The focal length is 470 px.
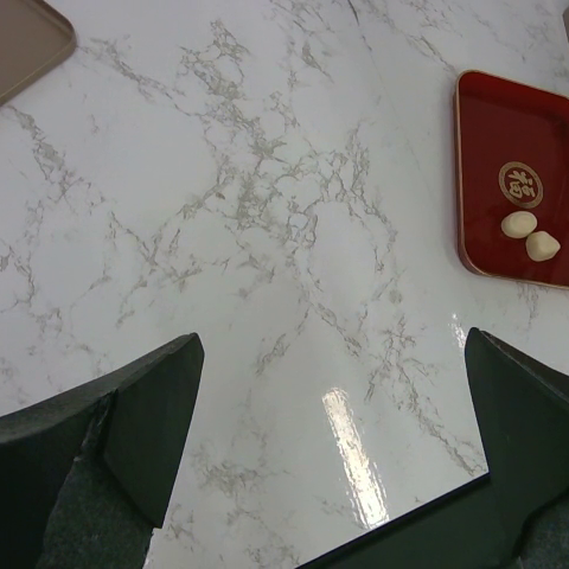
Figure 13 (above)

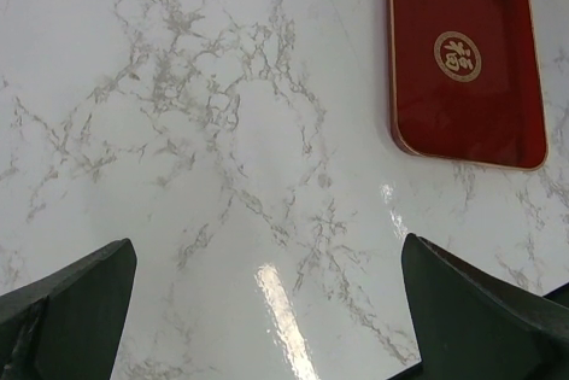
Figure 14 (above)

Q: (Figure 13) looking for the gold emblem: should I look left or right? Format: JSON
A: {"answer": "right"}
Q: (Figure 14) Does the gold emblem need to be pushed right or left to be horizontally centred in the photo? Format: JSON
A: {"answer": "left"}
